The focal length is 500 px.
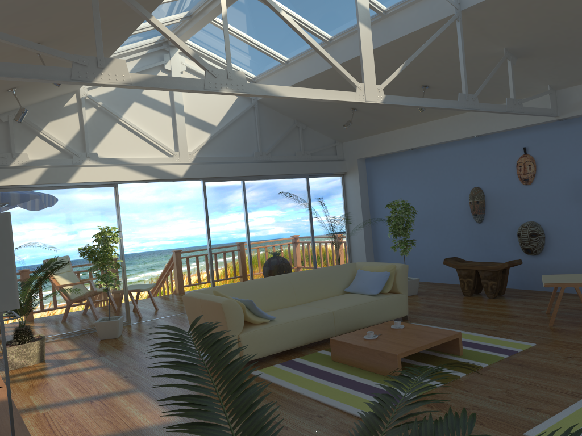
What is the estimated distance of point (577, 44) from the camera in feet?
17.3

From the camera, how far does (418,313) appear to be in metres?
6.07

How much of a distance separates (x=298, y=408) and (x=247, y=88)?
7.50 feet

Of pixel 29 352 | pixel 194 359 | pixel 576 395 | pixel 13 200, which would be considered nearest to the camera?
pixel 194 359

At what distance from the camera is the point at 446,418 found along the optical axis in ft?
3.74

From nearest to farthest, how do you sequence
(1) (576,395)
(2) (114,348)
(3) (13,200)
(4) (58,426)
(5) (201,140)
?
(1) (576,395)
(4) (58,426)
(2) (114,348)
(3) (13,200)
(5) (201,140)

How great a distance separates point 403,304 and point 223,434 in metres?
4.69

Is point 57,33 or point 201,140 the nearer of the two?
point 57,33

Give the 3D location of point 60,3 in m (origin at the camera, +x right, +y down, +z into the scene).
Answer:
(-1.53, -1.42, 3.34)

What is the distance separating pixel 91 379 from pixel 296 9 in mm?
4767

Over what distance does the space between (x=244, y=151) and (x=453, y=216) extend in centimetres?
347

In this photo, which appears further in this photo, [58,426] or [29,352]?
[29,352]

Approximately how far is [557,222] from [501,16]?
9.38ft

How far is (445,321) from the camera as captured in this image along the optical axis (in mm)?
5594

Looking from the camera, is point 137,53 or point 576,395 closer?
point 576,395

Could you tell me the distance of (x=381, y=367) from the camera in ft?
13.1

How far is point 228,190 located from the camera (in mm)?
7997

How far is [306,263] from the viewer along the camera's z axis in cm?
883

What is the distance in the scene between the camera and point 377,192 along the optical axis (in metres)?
9.06

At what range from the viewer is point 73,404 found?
13.1 feet

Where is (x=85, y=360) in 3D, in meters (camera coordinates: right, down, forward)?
(-2.16, 1.50, 5.30)

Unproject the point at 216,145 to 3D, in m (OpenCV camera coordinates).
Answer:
(-1.18, -1.15, 7.93)

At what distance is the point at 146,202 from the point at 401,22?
974 centimetres
